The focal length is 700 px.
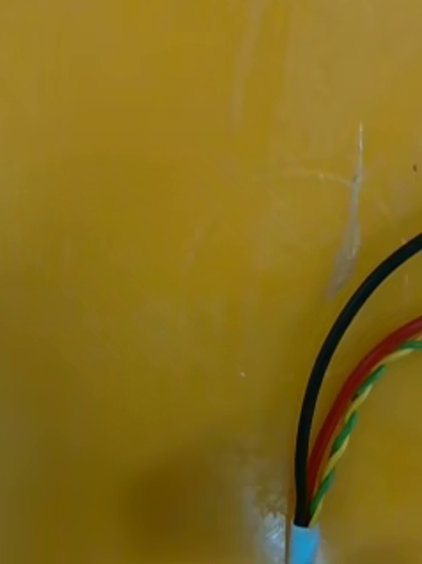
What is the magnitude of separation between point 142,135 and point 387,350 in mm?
48

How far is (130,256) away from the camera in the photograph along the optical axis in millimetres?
100

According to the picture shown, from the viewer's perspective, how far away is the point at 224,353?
10.6 cm

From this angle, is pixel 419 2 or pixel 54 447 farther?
pixel 54 447

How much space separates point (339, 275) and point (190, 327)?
0.02 metres

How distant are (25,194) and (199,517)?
5.9 cm

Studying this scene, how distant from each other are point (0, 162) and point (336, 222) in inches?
1.82

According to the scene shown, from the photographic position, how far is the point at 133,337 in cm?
10.5

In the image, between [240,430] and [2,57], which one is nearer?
[2,57]

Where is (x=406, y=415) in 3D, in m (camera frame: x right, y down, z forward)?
(0.031, 0.021, 0.109)

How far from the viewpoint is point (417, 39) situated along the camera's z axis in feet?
0.29

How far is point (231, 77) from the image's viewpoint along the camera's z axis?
90 mm

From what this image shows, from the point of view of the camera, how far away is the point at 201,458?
0.11 m

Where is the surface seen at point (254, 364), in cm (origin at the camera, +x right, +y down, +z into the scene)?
(0.7, 1.2, 10.6)

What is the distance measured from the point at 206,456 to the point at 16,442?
0.097 feet

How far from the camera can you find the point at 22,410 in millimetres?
110

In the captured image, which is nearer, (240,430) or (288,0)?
(288,0)

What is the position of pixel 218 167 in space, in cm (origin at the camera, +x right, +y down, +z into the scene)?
(0.1, -1.6, 9.5)

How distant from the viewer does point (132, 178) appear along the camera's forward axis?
0.10m

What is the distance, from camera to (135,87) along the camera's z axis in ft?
0.30
